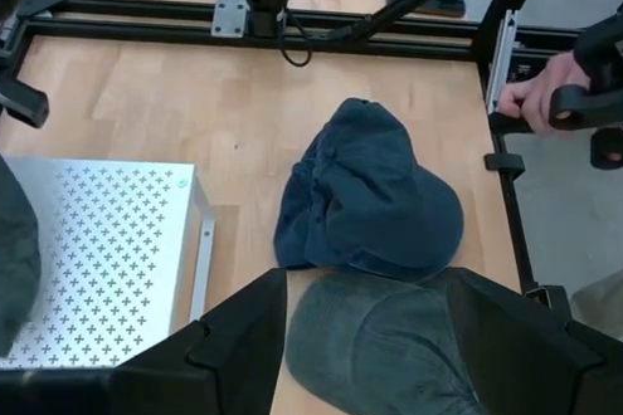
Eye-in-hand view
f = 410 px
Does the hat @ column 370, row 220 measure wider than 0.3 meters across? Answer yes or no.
no
